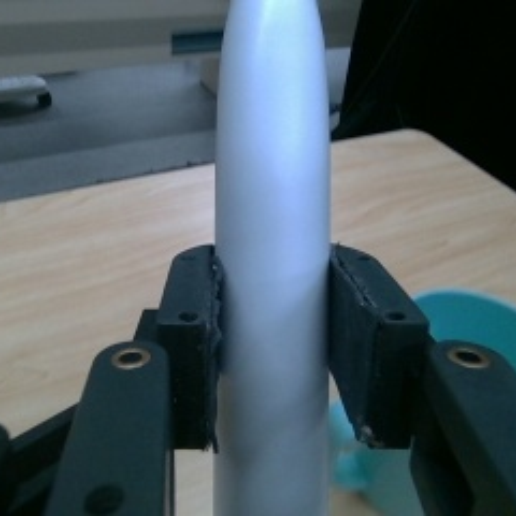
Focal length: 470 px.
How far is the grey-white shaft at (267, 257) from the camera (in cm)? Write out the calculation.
True size ≈ 2.2 cm
Edges: (219, 257), (327, 258)
Size in pixels = √((327 - 219)² + (258 - 257)²) = 108 px
Distance = focal length × true size / size in pixels = 470 × 2.2 / 108 = 9.6 cm
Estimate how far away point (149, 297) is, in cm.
34.1
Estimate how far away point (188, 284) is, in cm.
8.6
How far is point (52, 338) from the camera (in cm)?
30.8
